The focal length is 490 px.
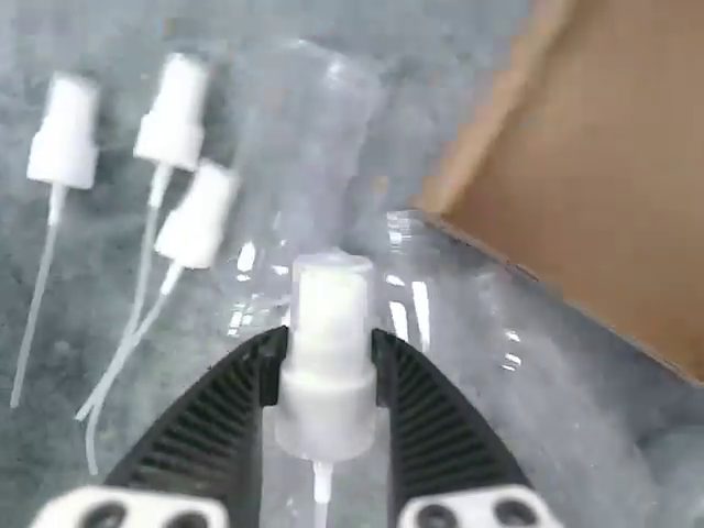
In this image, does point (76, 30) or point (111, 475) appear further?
point (76, 30)

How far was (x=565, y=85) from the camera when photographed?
20.7cm

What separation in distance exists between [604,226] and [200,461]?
192mm

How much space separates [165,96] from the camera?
0.630ft

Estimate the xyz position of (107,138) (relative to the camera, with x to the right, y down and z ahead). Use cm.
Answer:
(-10.5, -5.2, 20.7)

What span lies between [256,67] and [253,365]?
13.6 centimetres

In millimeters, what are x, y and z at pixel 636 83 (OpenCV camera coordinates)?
(115, -76, 207)

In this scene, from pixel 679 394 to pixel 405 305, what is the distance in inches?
5.08

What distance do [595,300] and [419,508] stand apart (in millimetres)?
172

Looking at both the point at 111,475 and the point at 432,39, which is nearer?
the point at 111,475

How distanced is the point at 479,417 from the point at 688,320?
0.17 metres

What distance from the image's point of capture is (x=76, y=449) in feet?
0.74

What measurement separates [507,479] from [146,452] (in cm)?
6.2

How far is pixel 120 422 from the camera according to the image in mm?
224

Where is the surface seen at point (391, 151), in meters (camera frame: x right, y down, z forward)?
(0.012, -0.047, 0.205)

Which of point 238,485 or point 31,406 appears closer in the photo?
point 238,485

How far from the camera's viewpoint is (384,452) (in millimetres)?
223

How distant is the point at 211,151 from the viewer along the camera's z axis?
0.677 ft

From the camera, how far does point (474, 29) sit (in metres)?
0.20

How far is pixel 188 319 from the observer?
0.713 feet

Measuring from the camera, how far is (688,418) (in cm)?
22.3
